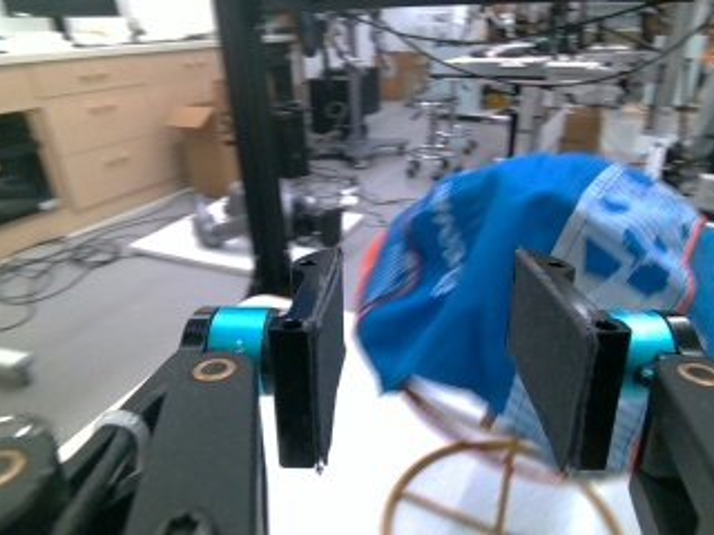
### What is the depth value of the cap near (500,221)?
Around 176 millimeters.

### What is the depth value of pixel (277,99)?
Around 3269 millimeters.

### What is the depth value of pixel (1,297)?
Around 1965 millimeters.

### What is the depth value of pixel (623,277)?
Around 165 millimeters.

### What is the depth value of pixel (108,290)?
Around 1968 millimeters.

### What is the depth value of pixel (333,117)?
Around 3689 millimeters.

